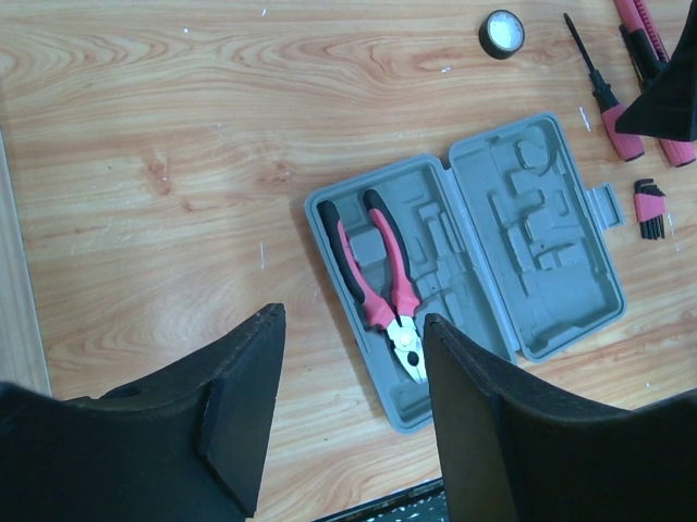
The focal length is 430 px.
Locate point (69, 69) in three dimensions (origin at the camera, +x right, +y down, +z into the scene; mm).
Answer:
(-208, -143, 306)

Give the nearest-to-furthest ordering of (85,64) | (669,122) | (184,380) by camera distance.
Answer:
(184,380), (85,64), (669,122)

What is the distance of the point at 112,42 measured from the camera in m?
0.32

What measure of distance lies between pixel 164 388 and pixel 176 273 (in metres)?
0.26

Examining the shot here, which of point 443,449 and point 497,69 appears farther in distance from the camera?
point 497,69

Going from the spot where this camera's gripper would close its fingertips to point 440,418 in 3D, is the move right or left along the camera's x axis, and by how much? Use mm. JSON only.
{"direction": "right", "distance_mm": 24}

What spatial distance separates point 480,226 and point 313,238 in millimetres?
149

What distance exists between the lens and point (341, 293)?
0.33 meters

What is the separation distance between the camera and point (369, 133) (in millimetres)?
363

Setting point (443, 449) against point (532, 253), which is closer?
point (443, 449)

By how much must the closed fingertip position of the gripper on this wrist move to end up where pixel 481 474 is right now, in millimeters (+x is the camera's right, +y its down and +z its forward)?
(24, 20, -72)

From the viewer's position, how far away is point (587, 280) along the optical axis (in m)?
0.40

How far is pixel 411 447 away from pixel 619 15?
48.7cm

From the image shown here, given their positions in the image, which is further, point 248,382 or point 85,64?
point 85,64

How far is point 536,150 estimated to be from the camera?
1.281 ft

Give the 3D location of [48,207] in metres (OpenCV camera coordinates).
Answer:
(-0.217, -0.041, 0.297)

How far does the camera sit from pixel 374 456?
1.132ft

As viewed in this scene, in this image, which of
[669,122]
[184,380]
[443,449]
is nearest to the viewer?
[184,380]

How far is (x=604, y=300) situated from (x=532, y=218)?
11.5 cm

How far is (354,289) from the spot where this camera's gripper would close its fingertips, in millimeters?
177

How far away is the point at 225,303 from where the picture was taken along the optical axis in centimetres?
32.4

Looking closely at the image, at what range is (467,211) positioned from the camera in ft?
1.18

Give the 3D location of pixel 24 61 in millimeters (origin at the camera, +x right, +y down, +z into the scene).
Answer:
(-235, -145, 299)

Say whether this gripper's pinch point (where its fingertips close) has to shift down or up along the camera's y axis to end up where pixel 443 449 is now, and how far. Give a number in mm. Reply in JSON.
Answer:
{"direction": "down", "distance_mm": 29}

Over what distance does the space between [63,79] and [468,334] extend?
36.7 centimetres

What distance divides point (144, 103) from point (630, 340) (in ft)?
1.60

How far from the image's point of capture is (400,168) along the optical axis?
0.34 meters
